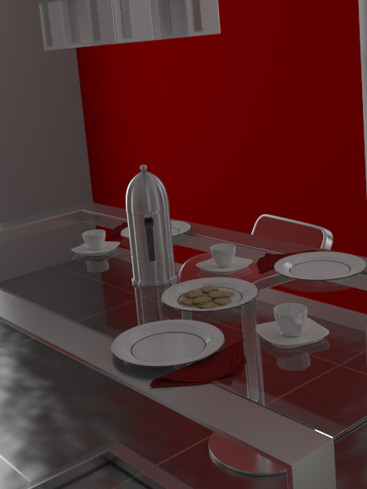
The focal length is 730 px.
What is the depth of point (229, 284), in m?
1.61
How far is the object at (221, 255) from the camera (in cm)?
183.6
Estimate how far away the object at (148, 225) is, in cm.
176.1
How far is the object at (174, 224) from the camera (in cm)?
222.0
